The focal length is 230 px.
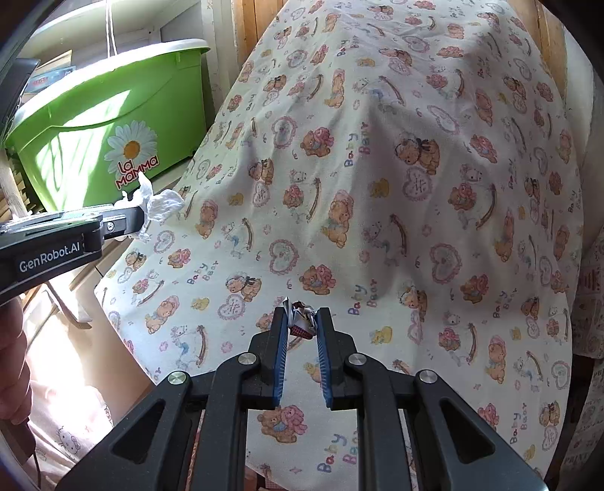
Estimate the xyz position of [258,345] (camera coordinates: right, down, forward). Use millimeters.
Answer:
(-17, 37, 88)

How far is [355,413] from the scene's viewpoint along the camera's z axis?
13.0 centimetres

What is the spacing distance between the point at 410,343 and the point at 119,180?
49.7 cm

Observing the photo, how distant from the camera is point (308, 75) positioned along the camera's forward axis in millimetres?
211

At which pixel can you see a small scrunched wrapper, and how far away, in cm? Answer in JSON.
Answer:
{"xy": [301, 321], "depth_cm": 11.6}

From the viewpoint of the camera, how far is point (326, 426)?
0.419 feet

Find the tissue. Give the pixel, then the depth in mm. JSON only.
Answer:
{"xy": [161, 199], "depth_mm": 150}

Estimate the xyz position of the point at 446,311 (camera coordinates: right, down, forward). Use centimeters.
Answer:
(13.4, 5.3, 18.0)

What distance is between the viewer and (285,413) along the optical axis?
0.14 metres

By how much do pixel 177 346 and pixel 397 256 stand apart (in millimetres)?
213

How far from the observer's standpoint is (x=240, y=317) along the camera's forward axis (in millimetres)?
198

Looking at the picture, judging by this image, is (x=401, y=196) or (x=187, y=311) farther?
(x=187, y=311)

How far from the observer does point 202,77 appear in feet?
1.33

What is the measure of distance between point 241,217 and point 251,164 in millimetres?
63

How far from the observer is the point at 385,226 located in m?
0.19

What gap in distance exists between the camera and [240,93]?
0.968ft

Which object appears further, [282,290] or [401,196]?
[282,290]

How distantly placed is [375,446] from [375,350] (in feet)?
0.44

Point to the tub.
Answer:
(113, 125)

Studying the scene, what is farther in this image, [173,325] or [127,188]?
[127,188]
